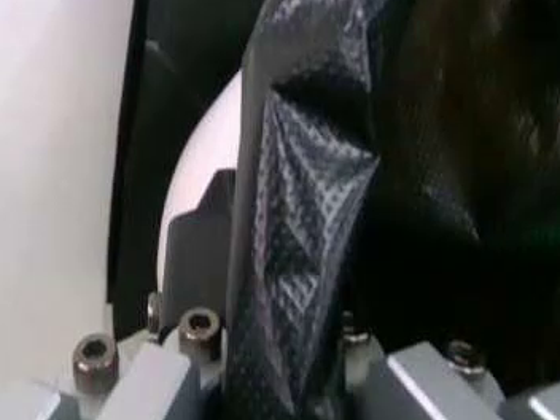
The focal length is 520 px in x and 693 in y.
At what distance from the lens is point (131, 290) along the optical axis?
0.365 meters

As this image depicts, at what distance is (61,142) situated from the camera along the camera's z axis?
35.2 centimetres

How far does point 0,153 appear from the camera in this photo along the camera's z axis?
338mm

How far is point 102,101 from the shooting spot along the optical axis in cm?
35.2

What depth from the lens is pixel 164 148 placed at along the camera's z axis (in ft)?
1.097

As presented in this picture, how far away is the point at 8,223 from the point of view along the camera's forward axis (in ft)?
1.184

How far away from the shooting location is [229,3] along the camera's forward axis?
0.315 metres

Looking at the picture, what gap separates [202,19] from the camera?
310 mm

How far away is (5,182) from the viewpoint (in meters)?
0.347
